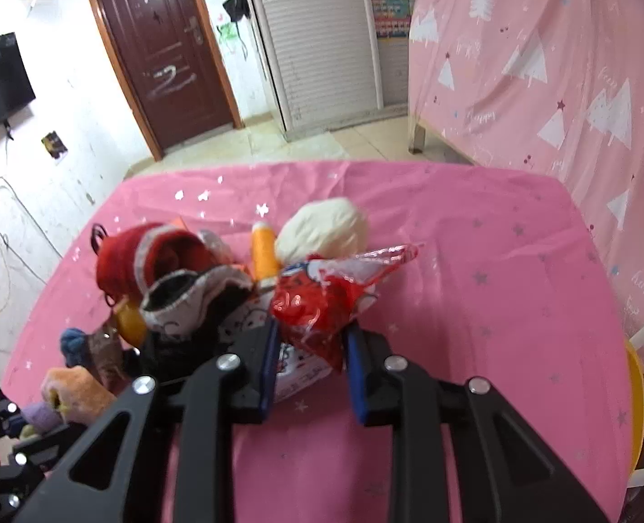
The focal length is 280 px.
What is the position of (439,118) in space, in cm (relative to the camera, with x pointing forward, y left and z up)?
(118.1, -59.9, 70.8)

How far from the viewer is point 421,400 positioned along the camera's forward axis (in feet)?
0.215

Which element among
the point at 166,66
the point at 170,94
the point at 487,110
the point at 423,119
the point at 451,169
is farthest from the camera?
the point at 170,94

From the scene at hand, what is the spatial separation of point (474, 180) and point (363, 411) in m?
0.227

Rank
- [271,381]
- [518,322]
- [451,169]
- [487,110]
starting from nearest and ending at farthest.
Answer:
[271,381], [518,322], [451,169], [487,110]

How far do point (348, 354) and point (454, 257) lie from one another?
12.0 centimetres

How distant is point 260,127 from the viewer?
2.153m

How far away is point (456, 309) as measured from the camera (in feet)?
0.500

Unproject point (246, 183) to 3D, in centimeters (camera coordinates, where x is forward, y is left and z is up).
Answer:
(26.5, 7.6, 7.8)

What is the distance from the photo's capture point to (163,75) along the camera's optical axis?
5.521 feet

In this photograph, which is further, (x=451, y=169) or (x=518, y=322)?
(x=451, y=169)

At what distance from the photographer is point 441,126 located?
119.0 centimetres

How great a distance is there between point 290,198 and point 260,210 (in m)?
0.028

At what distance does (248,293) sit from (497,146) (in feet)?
3.888

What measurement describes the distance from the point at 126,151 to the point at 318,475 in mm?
2896

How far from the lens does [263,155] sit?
1.819 m

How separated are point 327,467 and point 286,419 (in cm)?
3.3

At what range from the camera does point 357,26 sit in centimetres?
135.0

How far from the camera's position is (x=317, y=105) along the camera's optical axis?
5.710 ft

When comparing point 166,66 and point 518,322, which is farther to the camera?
point 166,66

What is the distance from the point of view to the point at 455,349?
0.137m

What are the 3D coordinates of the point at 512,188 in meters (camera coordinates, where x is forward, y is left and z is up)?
(0.207, -0.176, 0.064)

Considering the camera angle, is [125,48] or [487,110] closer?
[487,110]
